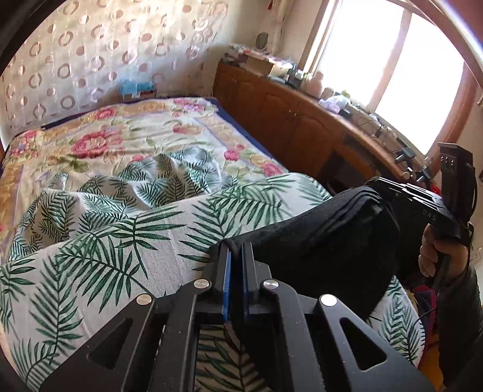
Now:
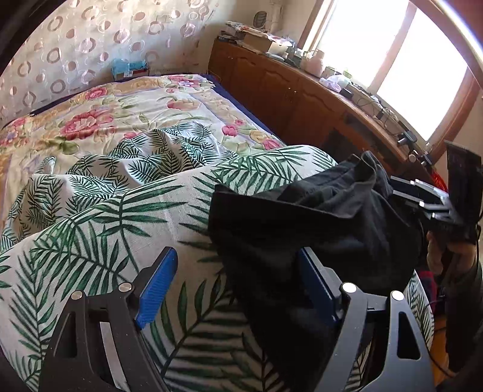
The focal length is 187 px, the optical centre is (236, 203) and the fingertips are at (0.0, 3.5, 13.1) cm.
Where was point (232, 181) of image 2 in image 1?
[223, 208]
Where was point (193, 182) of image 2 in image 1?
[191, 208]
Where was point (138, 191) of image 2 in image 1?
[147, 215]
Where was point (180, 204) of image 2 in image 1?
[181, 226]
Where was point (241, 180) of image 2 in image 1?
[231, 206]
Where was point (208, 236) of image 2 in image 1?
[202, 251]
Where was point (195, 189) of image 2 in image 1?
[192, 214]
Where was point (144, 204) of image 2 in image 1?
[152, 225]
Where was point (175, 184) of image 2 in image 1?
[177, 210]
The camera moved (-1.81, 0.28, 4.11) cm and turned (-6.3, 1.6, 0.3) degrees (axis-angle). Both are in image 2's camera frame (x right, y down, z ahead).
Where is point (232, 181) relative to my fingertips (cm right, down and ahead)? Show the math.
In image 1: (223, 208)
Lens distortion: small
With the camera's turn undone = (223, 208) rotated by (6.3, -1.6, -0.3) degrees = (218, 187)
Disparity in x = 218 - 232 = -14 px
Pixels from centre = 218 - 236 = -18 px
Depth = (focal length × move right - pixels from centre × move ahead) / disparity = (187 × (-1.81) - (-18) × 4.11) / (-14) = (-338.47 - (-73.98)) / (-14) = -264.49 / (-14) = 18.9 cm
Right of the camera = (x - centre x) × depth / focal length = (232 - 236) × 18.9 / 187 = -0.4 cm
Down from the camera = (y - centre y) × depth / focal length = (181 - 203) × 18.9 / 187 = -2.2 cm
From the fingertips = (right, down, depth) - fingertips = (-0.4, -2.2, 18.9) - (0.0, 3.5, 13.1) = (-0.4, -5.7, 5.8) cm
Between the fingers? no
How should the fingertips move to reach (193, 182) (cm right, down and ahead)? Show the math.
In image 1: (191, 208)
Lens distortion: small
With the camera's turn undone = (191, 208) rotated by (6.3, -1.6, -0.3) degrees = (185, 188)
Disparity in x = 185 - 193 = -8 px, too small to triangulate
Estimated depth ≈ 16.4 cm
Right of the camera = (x - centre x) × depth / focal length = (193 - 236) × 16.4 / 187 = -3.8 cm
Down from the camera = (y - centre y) × depth / focal length = (182 - 203) × 16.4 / 187 = -1.8 cm
From the fingertips = (right, down, depth) - fingertips = (-3.8, -1.8, 16.4) - (0.0, 3.5, 13.1) = (-3.8, -5.3, 3.3) cm
Between the fingers? no
